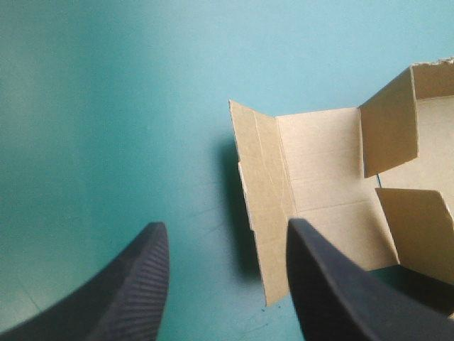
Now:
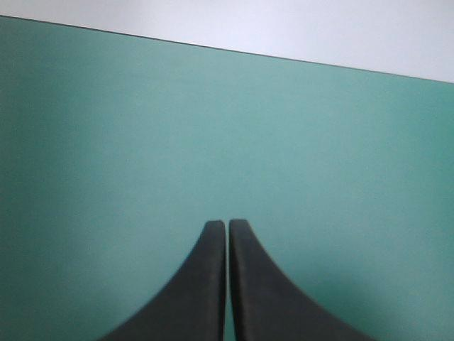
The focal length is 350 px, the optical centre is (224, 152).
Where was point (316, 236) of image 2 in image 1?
[333, 96]
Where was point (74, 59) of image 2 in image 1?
out of view
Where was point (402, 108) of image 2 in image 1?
out of view
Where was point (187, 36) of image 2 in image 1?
out of view
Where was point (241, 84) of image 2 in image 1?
out of view
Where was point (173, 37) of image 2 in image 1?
out of view
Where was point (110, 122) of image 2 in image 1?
[150, 17]
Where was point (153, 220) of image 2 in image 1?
[192, 92]
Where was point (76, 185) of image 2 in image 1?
[131, 69]
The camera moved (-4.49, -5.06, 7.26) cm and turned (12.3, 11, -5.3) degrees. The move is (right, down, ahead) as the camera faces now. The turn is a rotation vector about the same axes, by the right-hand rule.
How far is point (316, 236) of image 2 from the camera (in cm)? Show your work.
In image 1: (333, 96)
Lens distortion: small
Corrected for the turn = (333, 96) rotated by (-12.3, -11, 5.3) degrees = (263, 179)
Disparity in y = 179 - 236 = -57 px
Pixels from centre = 179 - 152 = 27 px
Depth = (focal length * move down - pixels from centre * move ahead) / disparity = (350 * (-5.06) - 27 * 7.26) / (-57) = (-1771 - 196.02) / (-57) = -1967.02 / (-57) = 34.5 cm
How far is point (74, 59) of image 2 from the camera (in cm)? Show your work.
In image 1: out of view, so can't triangulate
Estimated depth: about 35.9 cm
